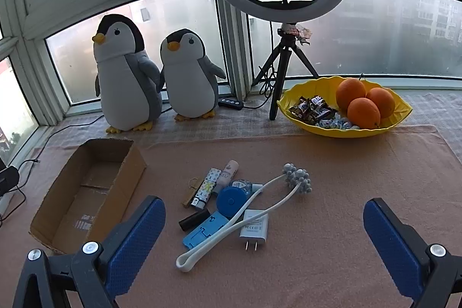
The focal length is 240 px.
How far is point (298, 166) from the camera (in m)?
0.419
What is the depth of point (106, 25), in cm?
42.5
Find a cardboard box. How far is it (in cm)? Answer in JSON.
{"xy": [87, 198], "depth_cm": 36.9}
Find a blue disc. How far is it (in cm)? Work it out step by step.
Location: (231, 198)
Endpoints: (219, 191), (240, 208)
Apparent span = sqrt((240 - 219)**2 + (208 - 191)**2) = 27 px
Physical span ~ 4.2 cm
Distance = focal length * physical span / apparent span = 240 * 4.2 / 27 = 37.3 cm
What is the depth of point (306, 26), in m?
0.549
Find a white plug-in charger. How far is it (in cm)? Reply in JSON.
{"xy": [254, 231], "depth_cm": 30.3}
